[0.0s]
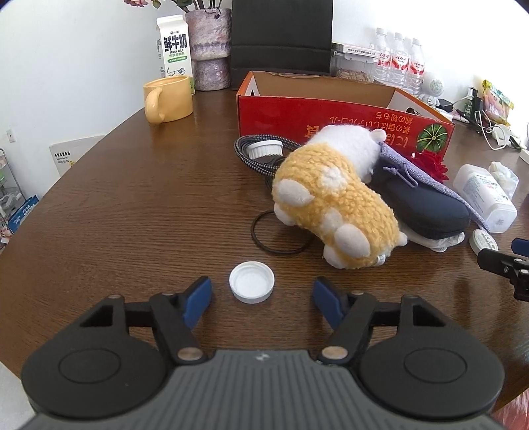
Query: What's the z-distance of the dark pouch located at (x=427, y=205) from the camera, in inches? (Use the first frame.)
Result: Approx. 6.4 in.
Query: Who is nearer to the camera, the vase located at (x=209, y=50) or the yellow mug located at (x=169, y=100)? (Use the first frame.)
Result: The yellow mug.
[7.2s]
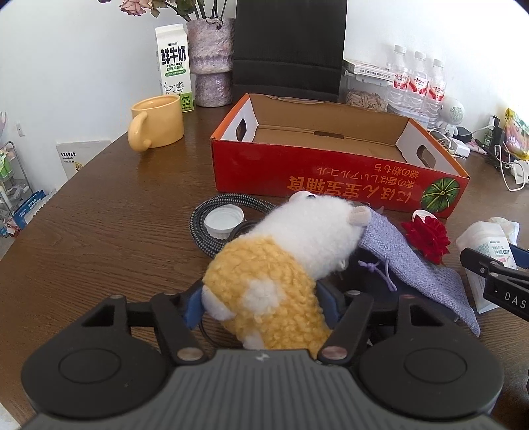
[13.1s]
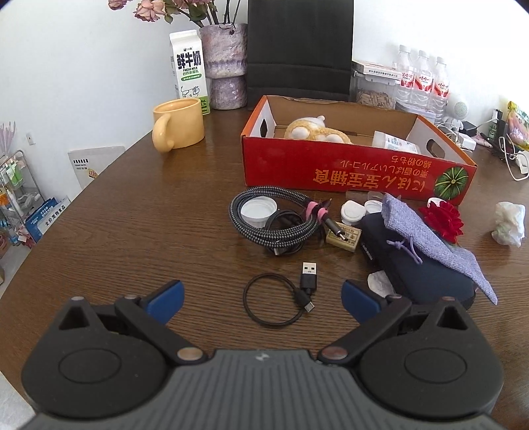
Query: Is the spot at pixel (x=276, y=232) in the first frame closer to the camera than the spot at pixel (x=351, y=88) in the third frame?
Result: Yes.
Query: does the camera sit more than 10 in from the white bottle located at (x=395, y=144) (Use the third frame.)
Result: Yes.
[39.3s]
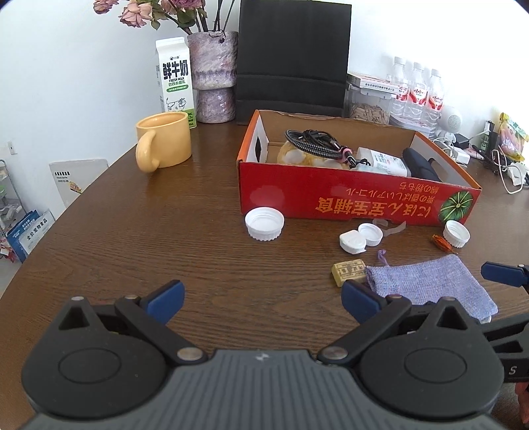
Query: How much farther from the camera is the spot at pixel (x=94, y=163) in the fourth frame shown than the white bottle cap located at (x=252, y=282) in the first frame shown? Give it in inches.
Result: 25.4 in.
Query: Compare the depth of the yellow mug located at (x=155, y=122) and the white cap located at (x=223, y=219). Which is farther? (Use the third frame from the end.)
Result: The yellow mug.
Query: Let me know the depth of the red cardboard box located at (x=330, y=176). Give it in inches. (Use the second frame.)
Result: Approx. 10.3 in.
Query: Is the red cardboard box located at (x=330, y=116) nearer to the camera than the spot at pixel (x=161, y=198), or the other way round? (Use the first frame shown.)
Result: The spot at pixel (x=161, y=198).
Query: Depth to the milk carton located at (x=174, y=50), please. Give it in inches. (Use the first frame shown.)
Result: Approx. 18.5 in.
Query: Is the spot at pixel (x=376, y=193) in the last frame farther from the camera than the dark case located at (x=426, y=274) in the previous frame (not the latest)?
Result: Yes.
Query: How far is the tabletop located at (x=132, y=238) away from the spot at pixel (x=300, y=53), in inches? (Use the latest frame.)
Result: Approx. 19.6 in.
